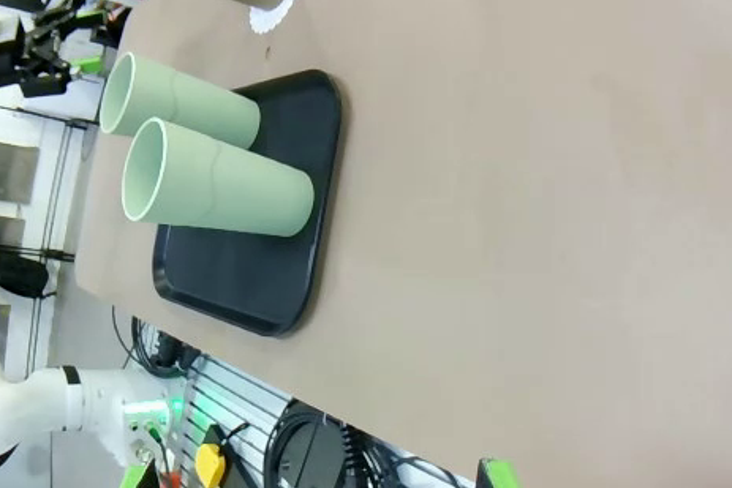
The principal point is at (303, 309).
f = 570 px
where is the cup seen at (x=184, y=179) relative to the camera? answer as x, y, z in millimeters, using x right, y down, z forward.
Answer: -93, -104, 431
